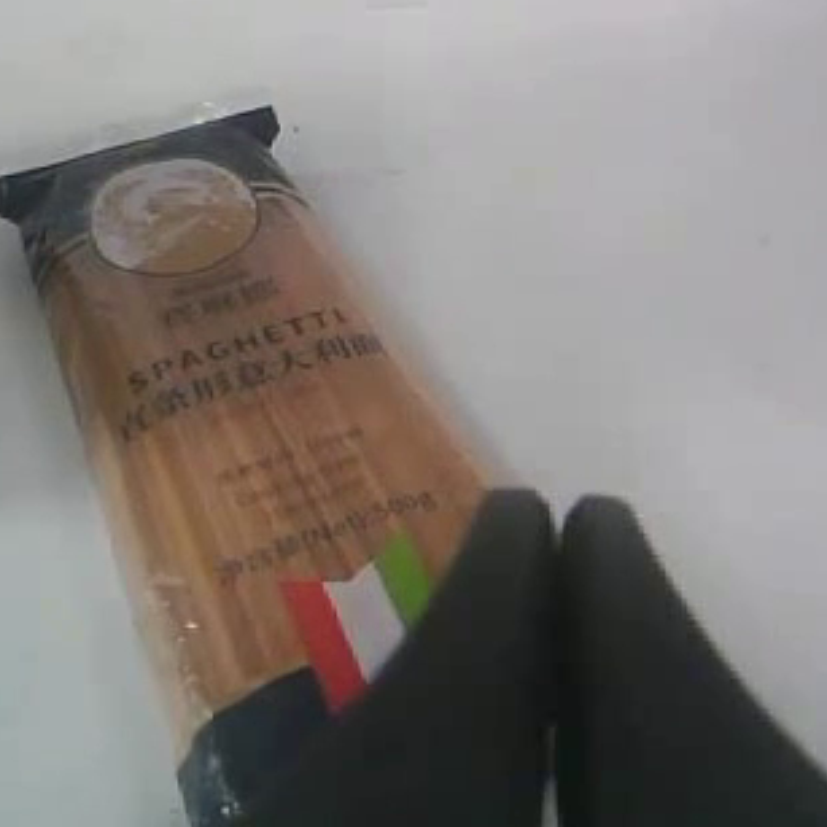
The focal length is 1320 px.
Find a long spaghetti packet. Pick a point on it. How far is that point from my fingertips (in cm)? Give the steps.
Where the fingertips would meet: at (549, 593), depth ≈ 12.0 cm
Long spaghetti packet: at (292, 491), depth ≈ 32.0 cm
Forward = object depth − fingertip depth = 32.0 − 12.0 = 20.0 cm
Right of the fingertips ≈ -6.3 cm
Down from the fingertips ≈ 2.9 cm
Straight-line distance = √(forward² + right² + down²) = √(20.0² + (-6.3)² + 2.9²) = 21.2 cm
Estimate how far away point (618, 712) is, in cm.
8.1
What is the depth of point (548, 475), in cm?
35.8
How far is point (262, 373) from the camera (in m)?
0.355
